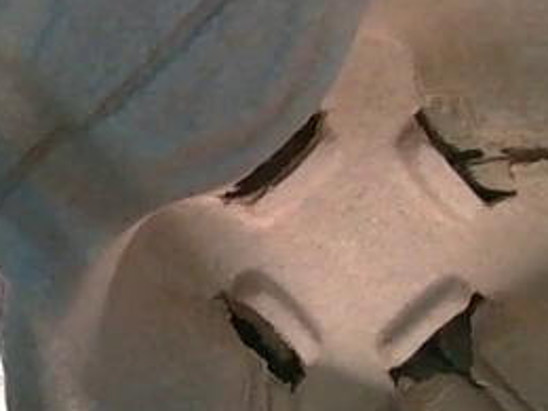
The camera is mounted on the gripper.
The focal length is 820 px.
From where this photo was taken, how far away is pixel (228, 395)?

approximately 12.8 cm

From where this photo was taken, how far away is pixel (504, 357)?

approximately 14.9 cm

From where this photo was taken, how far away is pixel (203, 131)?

approximately 10.1 cm

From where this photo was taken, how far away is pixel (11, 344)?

approximately 9.9 cm

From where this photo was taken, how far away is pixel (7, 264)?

approximately 9.5 cm

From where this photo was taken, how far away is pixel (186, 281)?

approximately 13.7 cm

